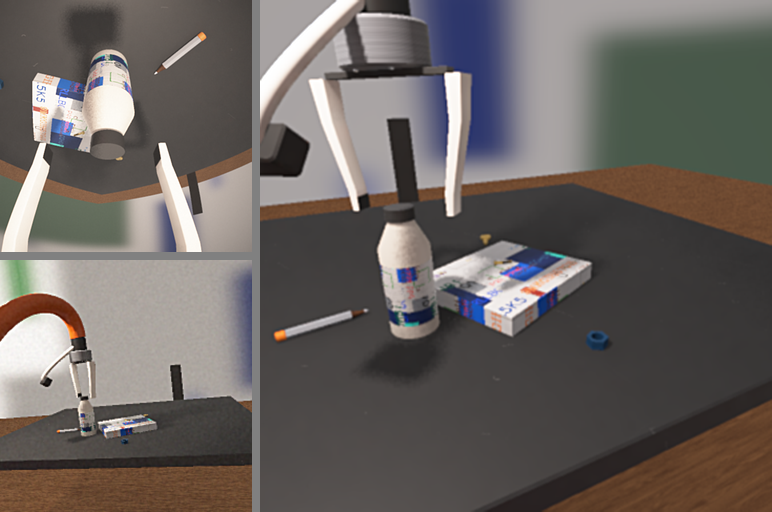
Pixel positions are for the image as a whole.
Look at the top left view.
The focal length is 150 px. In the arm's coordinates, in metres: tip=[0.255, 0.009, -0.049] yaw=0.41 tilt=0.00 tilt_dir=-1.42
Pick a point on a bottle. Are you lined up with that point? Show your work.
Bottle: at (108, 104)
Where the gripper would land: (101, 142)
Gap right in the image ≈ 0.007 m
Gap up in the image ≈ 0.028 m
Image right, in the arm's axes = (cos(yaw), sin(yaw)) = (cos(0.41), sin(0.41)) = (0.917, 0.399)
Image up, in the arm's axes = (-sin(yaw), cos(yaw)) = (-0.399, 0.917)
Move = gap right × image right + gap up × image up = 0.007 × (0.917, 0.399) + 0.028 × (-0.399, 0.917) = (-0.005, 0.028) m
Goal = tip + move = (0.255, 0.009) + (-0.005, 0.028) = (0.250, 0.037) m
Length of the move = √((-0.005)² + 0.028²) = 0.028 m
Lined up (within 0.02 m)? 0.028 ≥ 0.02, so no
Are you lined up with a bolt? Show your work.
Bolt: at (82, 133)
Where the gripper would land: (101, 142)
Gap right in the image ≈ -0.051 m
Gap up in the image ≈ -0.124 m (as if seen from straight overhead; perspective puts the point's pixel above the landing spot)
Image right, in the arm's axes = (cos(yaw), sin(yaw)) = (cos(0.41), sin(0.41)) = (0.917, 0.399)
Image up, in the arm's axes = (-sin(yaw), cos(yaw)) = (-0.399, 0.917)
Move = gap right × image right + gap up × image up = -0.051 × (0.917, 0.399) + (-0.124) × (-0.399, 0.917) = (0.003, -0.134) m
Goal = tip + move = (0.255, 0.009) + (0.003, -0.134) = (0.258, -0.125) m
Length of the move = √(0.003² + (-0.134)²) = 0.134 m
Lined up (within 0.02 m)? 0.134 ≥ 0.02, so no
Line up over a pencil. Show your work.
Pencil: at (181, 52)
Where the gripper would land: (101, 142)
Gap right in the image ≈ 0.107 m
Gap up in the image ≈ 0.038 m
Image right, in the arm's axes = (cos(yaw), sin(yaw)) = (cos(0.41), sin(0.41)) = (0.917, 0.399)
Image up, in the arm's axes = (-sin(yaw), cos(yaw)) = (-0.399, 0.917)
Move = gap right × image right + gap up × image up = 0.107 × (0.917, 0.399) + 0.038 × (-0.399, 0.917) = (0.083, 0.078) m
Goal = tip + move = (0.255, 0.009) + (0.083, 0.078) = (0.338, 0.087) m
Length of the move = √(0.083² + 0.078²) = 0.114 m
Lined up already (within 0.02 m)? 0.114 ≥ 0.02, so no
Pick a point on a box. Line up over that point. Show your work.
Box: at (59, 113)
Where the gripper would land: (101, 142)
Gap right in the image ≈ -0.083 m
Gap up in the image ≈ -0.071 m (as if seen from straight overhead; perspective puts the point's pixel above the landing spot)
Image right, in the arm's axes = (cos(yaw), sin(yaw)) = (cos(0.41), sin(0.41)) = (0.917, 0.399)
Image up, in the arm's axes = (-sin(yaw), cos(yaw)) = (-0.399, 0.917)
Move = gap right × image right + gap up × image up = -0.083 × (0.917, 0.399) + (-0.071) × (-0.399, 0.917) = (-0.048, -0.098) m
Goal = tip + move = (0.255, 0.009) + (-0.048, -0.098) = (0.207, -0.089) m
Length of the move = √((-0.048)² + (-0.098)²) = 0.109 m
Lined up already (within 0.02 m)? 0.109 ≥ 0.02, so no
